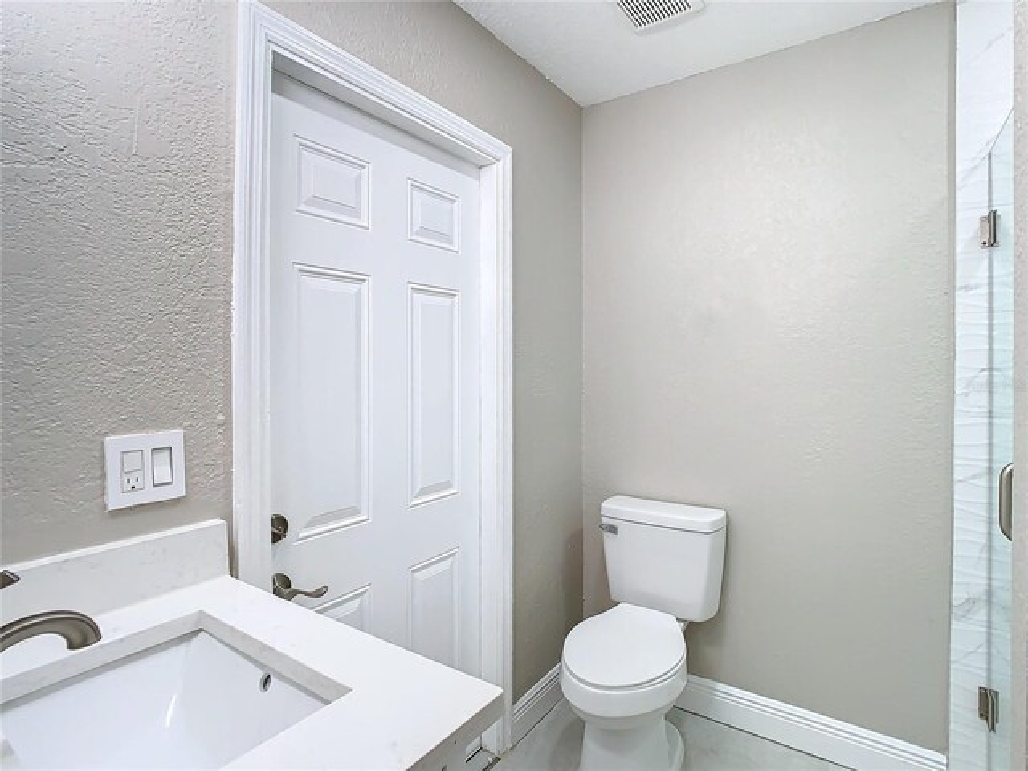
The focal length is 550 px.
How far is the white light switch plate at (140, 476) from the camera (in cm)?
92.8
